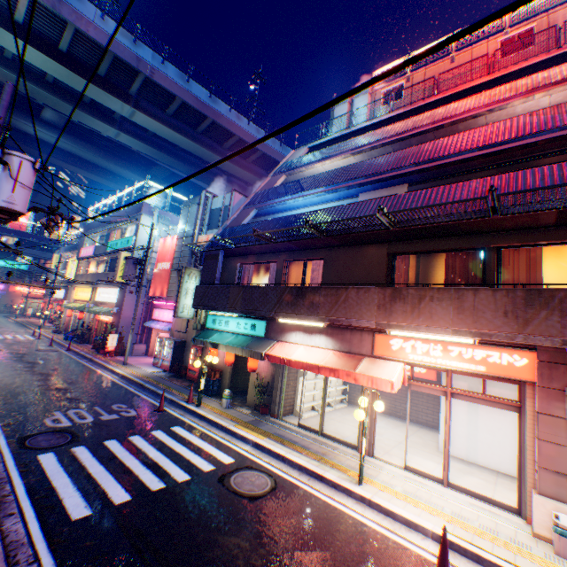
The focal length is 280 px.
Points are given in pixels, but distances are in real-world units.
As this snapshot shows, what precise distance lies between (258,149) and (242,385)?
28658mm

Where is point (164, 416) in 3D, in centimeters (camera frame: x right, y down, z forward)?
(-469, 525, 1116)

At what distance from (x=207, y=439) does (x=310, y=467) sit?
3.64 meters

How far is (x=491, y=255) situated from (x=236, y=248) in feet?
33.0

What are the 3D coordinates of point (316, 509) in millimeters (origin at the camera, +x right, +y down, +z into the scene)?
(771, 5252, 6578)

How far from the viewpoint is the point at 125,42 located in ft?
79.8

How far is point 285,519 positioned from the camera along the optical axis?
6113 millimetres

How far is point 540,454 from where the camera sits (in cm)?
645

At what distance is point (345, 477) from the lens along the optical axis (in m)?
7.82

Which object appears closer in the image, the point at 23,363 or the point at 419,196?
the point at 419,196

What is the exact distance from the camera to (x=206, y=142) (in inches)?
1318

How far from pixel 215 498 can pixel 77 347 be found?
23.0 metres

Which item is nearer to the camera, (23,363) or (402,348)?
(402,348)

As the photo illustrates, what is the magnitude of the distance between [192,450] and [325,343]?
558 centimetres

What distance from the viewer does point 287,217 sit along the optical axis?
42.8 ft

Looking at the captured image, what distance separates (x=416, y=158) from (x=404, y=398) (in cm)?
1118

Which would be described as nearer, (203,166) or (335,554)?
(335,554)

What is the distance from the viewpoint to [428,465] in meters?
9.23

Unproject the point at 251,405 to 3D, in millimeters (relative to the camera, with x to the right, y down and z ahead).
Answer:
(-1515, 5707, 13281)

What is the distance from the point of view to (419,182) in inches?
457

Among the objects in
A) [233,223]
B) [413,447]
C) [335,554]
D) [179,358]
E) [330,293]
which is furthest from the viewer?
[179,358]

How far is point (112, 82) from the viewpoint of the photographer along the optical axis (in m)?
26.6

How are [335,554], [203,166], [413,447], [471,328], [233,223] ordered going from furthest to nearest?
1. [203,166]
2. [233,223]
3. [413,447]
4. [471,328]
5. [335,554]
